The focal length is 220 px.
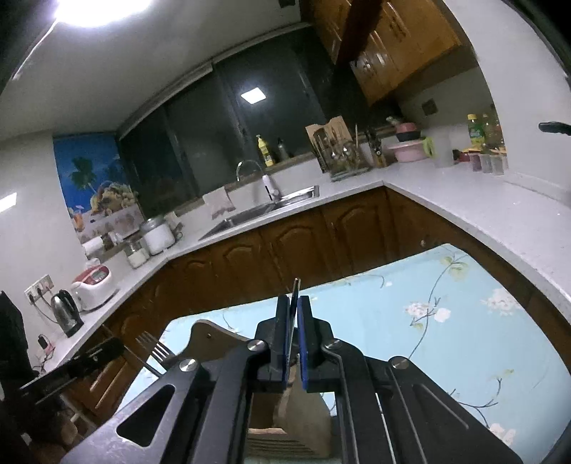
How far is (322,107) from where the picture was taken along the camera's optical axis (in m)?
1.50

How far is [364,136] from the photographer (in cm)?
133.9

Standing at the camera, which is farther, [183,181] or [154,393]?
[183,181]

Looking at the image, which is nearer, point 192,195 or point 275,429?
point 275,429

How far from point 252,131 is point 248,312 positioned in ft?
5.31

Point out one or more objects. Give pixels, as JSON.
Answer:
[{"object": "thin metal fork", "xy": [157, 352]}]

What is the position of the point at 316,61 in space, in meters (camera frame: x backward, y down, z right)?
(-1.365, -1.537, 0.214)

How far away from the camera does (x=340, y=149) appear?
1321mm

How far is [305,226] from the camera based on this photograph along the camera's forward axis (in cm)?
117.6

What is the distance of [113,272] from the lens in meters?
1.33

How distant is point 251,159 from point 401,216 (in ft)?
4.28

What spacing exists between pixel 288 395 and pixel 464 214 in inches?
20.75

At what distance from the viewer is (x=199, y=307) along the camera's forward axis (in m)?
1.50

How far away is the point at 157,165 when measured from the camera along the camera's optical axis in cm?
185.7

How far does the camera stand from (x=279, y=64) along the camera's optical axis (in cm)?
141.2

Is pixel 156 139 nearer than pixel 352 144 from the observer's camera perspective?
No

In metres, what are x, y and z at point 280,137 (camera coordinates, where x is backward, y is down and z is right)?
(-1.636, -0.871, -0.080)

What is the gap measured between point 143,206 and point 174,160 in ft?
2.16
